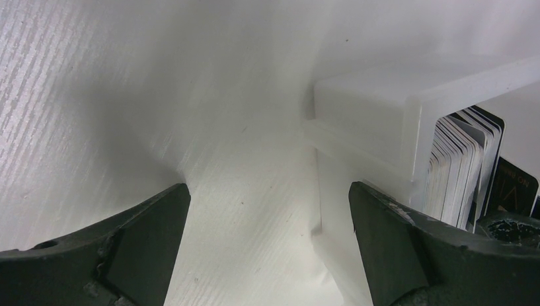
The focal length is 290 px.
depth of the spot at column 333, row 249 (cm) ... 19.1
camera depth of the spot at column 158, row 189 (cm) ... 14.4
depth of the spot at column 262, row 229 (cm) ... 18.5
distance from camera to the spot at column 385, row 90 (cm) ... 11.9
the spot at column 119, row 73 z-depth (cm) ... 11.9
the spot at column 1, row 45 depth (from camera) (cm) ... 10.0
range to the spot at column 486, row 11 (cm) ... 20.3
